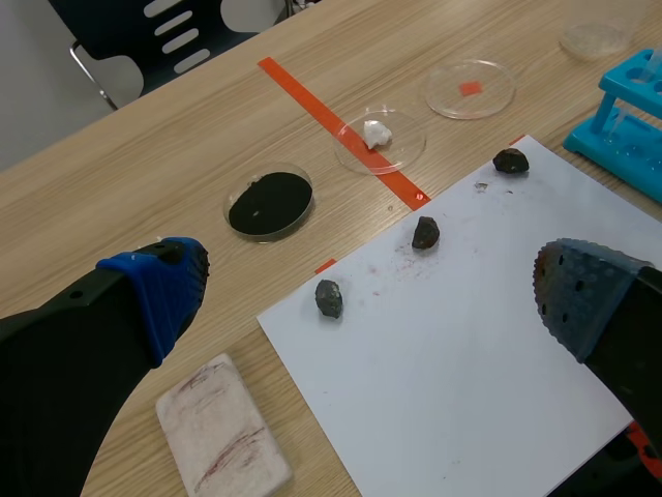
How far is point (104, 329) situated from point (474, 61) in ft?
1.57

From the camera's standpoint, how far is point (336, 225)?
363mm

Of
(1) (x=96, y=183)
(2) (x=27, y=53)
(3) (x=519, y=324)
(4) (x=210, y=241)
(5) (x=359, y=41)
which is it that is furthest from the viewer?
(2) (x=27, y=53)

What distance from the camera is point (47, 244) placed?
41.6 centimetres

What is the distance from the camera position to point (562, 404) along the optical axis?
0.838 ft

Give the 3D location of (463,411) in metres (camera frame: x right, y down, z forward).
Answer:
(0.084, 0.101, 0.264)

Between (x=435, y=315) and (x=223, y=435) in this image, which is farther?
(x=435, y=315)

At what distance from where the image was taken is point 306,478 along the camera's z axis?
0.26 meters

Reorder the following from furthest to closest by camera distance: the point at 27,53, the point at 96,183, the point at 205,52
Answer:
the point at 205,52, the point at 27,53, the point at 96,183

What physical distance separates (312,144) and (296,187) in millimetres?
62

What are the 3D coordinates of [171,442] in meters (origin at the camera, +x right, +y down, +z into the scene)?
(-0.111, 0.127, 0.274)

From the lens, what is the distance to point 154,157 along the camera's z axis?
458mm

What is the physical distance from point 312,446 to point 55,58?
1040mm

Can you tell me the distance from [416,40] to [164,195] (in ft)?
1.13

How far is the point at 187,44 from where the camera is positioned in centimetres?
107.5

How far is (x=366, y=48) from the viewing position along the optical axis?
1.634ft

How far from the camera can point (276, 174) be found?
1.332 ft

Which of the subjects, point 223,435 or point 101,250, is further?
point 101,250

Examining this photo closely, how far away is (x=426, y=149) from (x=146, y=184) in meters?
0.30

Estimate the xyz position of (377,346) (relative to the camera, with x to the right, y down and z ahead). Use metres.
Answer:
(0.031, 0.066, 0.298)

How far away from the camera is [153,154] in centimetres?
46.2

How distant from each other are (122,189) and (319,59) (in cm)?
28.0
